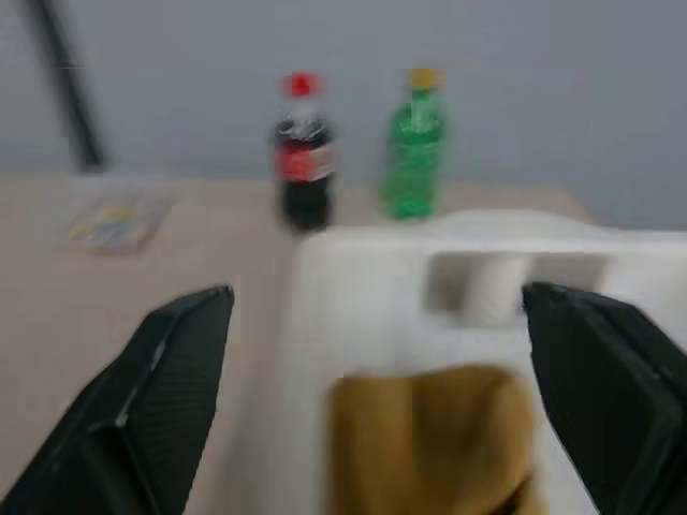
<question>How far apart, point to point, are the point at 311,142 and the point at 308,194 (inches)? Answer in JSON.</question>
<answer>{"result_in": 2.2}</answer>
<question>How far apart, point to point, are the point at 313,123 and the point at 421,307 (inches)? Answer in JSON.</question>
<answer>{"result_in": 8.7}</answer>
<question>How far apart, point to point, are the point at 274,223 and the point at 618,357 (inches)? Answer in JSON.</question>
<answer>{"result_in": 17.0}</answer>
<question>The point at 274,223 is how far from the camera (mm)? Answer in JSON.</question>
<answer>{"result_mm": 478}</answer>
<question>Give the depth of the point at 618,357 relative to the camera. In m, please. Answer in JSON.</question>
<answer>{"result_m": 0.066}</answer>
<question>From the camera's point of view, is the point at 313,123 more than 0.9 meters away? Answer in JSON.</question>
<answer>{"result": false}</answer>
